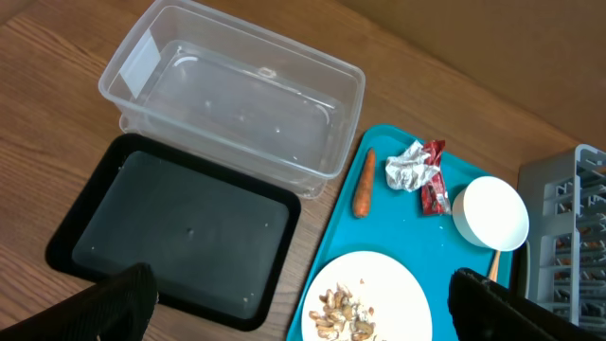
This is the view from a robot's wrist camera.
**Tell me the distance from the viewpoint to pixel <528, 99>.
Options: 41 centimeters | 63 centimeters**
63 centimeters

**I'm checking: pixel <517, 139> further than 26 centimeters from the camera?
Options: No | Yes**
Yes

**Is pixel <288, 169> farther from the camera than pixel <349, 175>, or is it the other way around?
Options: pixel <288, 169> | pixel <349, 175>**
pixel <349, 175>

